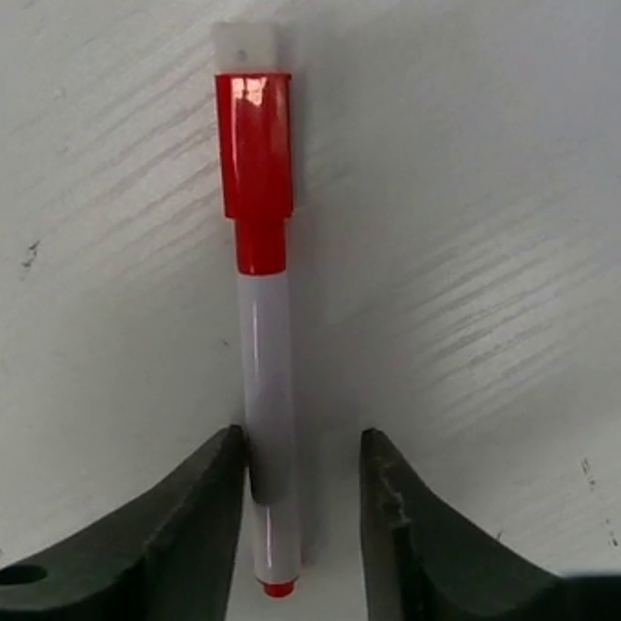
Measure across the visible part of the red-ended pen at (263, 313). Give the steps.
Actual span: about 11.3 cm
Opposite edges: (250, 25), (277, 595)
Apparent span = sqrt((277 - 250)^2 + (595 - 25)^2) = 571 px
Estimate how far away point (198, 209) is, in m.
0.133
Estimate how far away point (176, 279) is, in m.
0.138
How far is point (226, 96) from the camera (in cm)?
11.6
